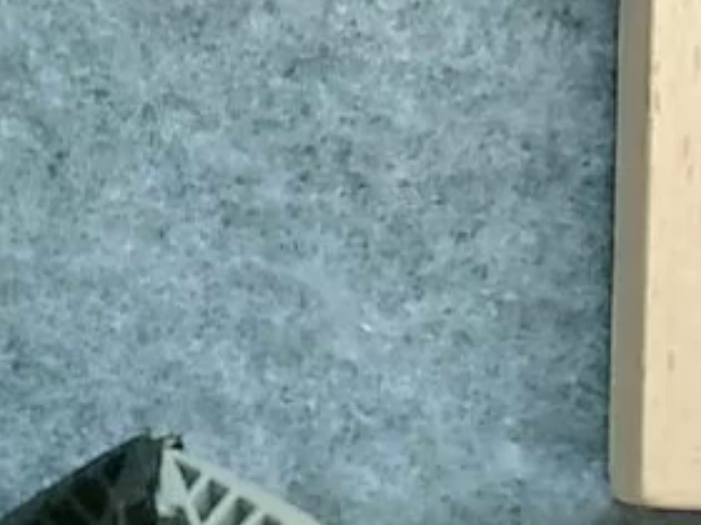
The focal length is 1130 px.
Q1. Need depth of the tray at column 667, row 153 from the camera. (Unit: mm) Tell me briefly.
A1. The depth of the tray at column 667, row 153 is 134mm.

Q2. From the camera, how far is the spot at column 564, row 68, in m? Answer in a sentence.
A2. The estimated depth of the spot at column 564, row 68 from the camera is 0.142m.

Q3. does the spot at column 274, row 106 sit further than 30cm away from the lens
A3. no

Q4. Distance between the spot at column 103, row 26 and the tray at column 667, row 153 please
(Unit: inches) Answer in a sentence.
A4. A straight line from the spot at column 103, row 26 to the tray at column 667, row 153 would be 2.6in long.

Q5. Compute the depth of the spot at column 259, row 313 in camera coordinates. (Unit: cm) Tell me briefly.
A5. The spot at column 259, row 313 sits 13.2cm from the camera.

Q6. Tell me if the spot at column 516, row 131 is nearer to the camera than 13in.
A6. yes

